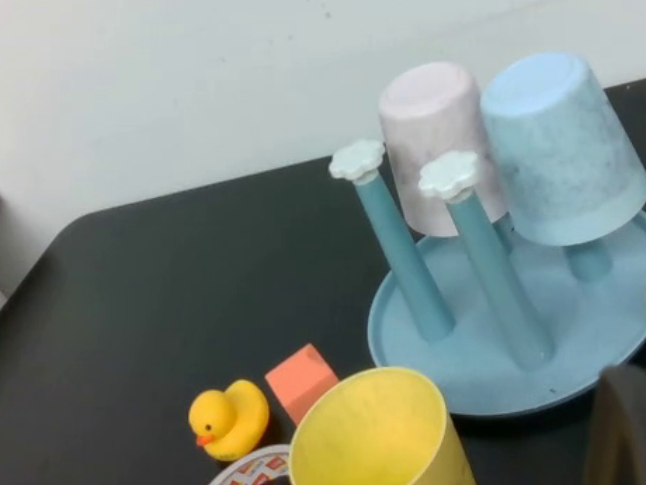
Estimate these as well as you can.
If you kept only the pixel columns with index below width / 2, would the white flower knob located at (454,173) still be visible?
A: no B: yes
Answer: A
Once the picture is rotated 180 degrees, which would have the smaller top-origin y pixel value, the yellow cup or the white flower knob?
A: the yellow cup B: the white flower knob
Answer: A
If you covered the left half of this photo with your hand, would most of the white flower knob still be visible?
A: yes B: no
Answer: A
